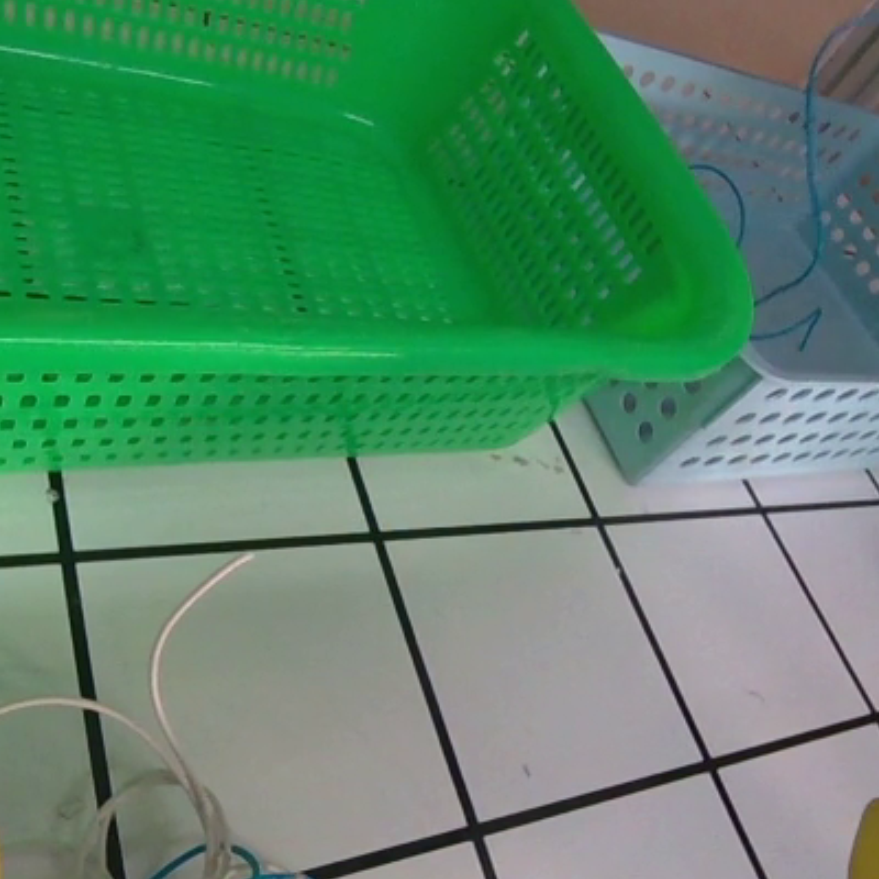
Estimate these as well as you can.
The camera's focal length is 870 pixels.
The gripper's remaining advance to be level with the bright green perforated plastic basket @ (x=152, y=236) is 26.3 cm.
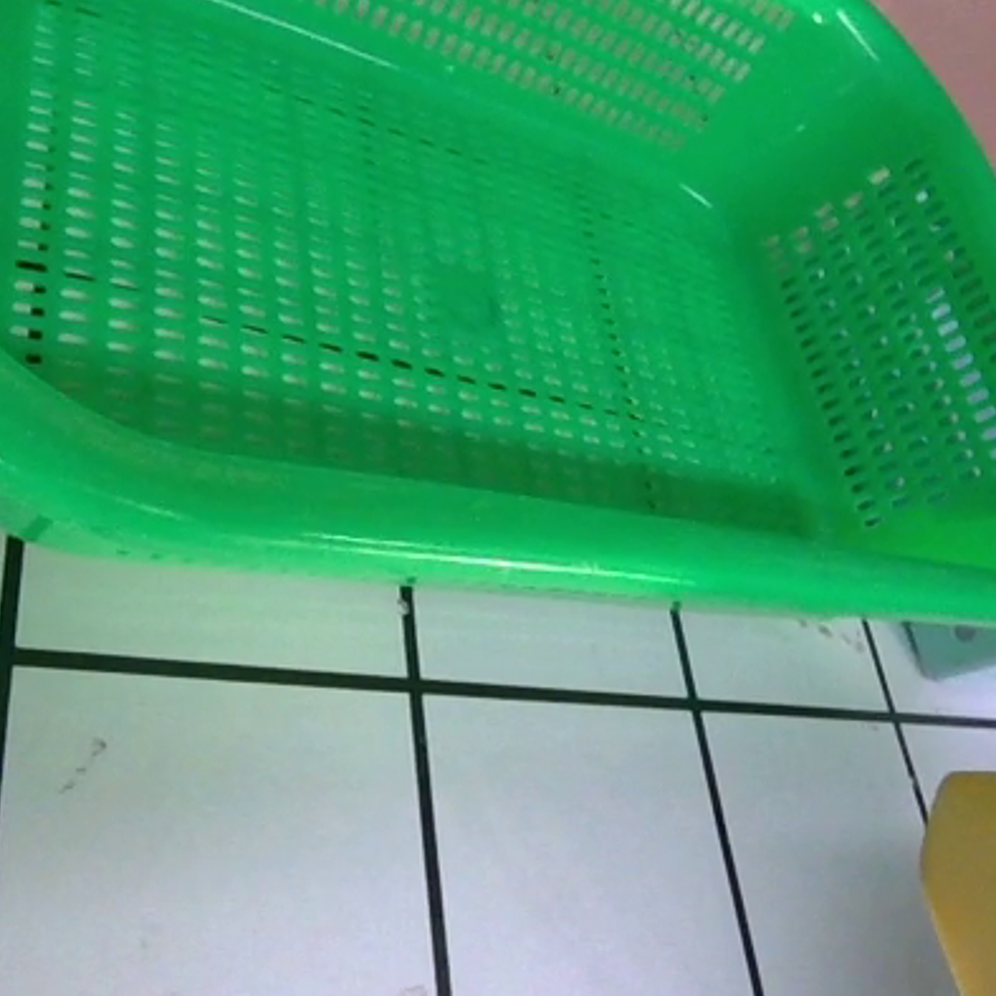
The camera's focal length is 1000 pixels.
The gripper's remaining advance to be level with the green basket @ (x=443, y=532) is 6.2 cm.
